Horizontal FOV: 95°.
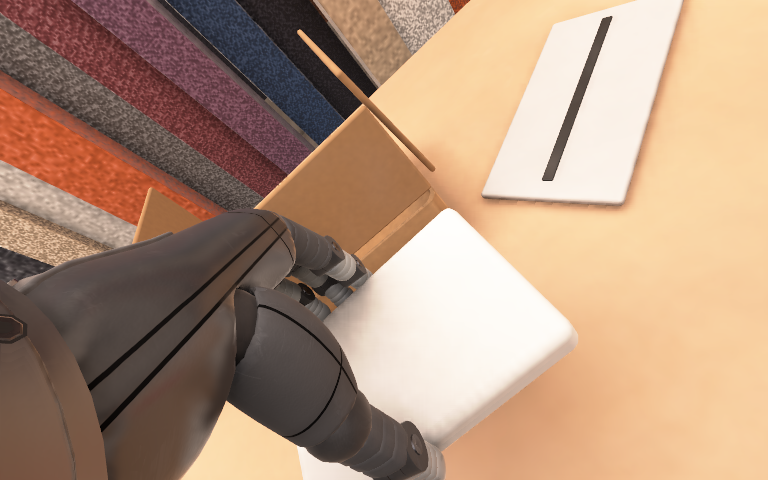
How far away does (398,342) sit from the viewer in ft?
0.473

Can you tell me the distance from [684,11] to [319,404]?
14.71 inches

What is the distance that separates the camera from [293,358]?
0.074 meters

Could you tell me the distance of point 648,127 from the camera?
0.239 meters

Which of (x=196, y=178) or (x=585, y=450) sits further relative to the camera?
(x=196, y=178)

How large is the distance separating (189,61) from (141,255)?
1.835ft

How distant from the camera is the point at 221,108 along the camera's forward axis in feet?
1.815

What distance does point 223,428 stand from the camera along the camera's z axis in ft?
1.115

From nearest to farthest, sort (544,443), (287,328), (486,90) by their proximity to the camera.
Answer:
(287,328), (544,443), (486,90)

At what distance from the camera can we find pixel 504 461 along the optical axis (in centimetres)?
19.3

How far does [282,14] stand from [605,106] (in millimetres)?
505

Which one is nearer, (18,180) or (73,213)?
(18,180)

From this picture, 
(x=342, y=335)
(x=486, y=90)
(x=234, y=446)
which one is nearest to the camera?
(x=342, y=335)

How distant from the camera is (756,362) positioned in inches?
6.15

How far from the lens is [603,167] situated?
0.775ft

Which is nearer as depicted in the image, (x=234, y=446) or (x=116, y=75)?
(x=234, y=446)

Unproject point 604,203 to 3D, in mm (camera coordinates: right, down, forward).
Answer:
(142, -24, 227)

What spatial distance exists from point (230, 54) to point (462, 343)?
0.594 meters

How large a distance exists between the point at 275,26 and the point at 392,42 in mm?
189

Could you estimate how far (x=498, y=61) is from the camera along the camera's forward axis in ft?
1.218

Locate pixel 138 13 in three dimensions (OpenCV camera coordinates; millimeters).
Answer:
(-317, -293, 454)

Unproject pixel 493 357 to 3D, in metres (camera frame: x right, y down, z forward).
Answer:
(0.037, 0.040, 0.118)

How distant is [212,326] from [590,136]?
27.8 centimetres
